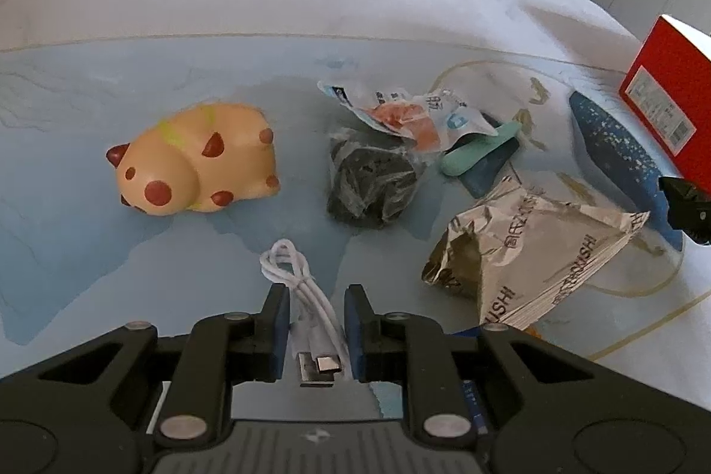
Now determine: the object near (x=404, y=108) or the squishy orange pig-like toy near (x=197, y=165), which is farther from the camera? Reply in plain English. Probably the object near (x=404, y=108).
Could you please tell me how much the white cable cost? I'm sorry, but the photo doesn't show what the cable cost.
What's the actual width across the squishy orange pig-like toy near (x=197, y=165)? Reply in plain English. Just about 4.8 cm.
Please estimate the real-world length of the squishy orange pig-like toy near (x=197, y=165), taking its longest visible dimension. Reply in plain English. It's about 7.3 cm long.
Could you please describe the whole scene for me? Several small items are spread over a pale blue and white patterned surface, including an orange animal-shaped toy, a bundled white cable, a dark wrapped item and some crumpled packaging. A red box with a white label sits at the upper right. Black gripper jaws reach in from the bottom, on either side of the cable.
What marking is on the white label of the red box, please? A barcode and small print.
